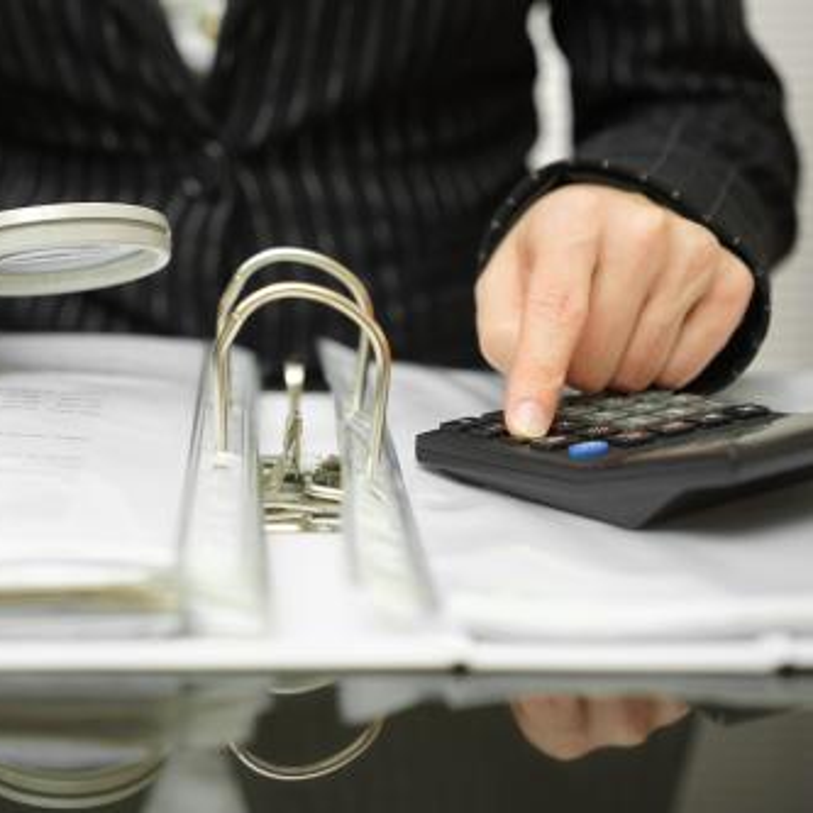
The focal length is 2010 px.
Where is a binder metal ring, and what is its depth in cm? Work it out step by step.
Position in the image: (308, 296)
Edges: (216, 340), (386, 367)
Span in pixels = √((386 - 216)² + (367 - 340)²) = 172 px
Actual span ≈ 6.1 cm
Distance = focal length · actual span / span in pixels = 2010 · 6.1 / 172 = 71.3 cm
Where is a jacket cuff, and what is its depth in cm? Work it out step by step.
Position in the image: (682, 206)
Edges: (535, 172), (770, 311)
Span in pixels = √((770 - 535)² + (311 - 172)²) = 273 px
Actual span ≈ 11.9 cm
Distance = focal length · actual span / span in pixels = 2010 · 11.9 / 273 = 87.6 cm
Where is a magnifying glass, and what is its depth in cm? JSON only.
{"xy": [52, 250], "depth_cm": 74.6}
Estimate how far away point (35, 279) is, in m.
0.803
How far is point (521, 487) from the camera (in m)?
0.709
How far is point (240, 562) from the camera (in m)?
0.647
